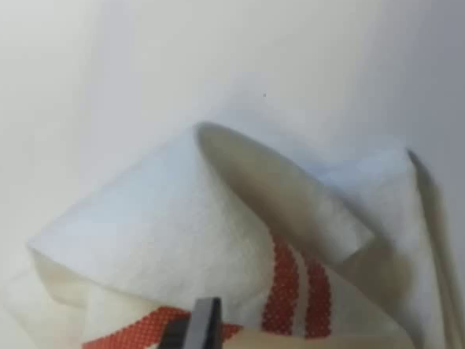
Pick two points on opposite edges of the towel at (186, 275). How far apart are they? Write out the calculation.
True size ≈ 15.3 cm
Endpoints: (29, 254), (442, 309)
Apparent size = √((442 - 29)² + (309 - 254)²) = 417 px
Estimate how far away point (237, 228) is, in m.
0.165
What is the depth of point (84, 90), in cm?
22.7
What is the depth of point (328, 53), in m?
0.212
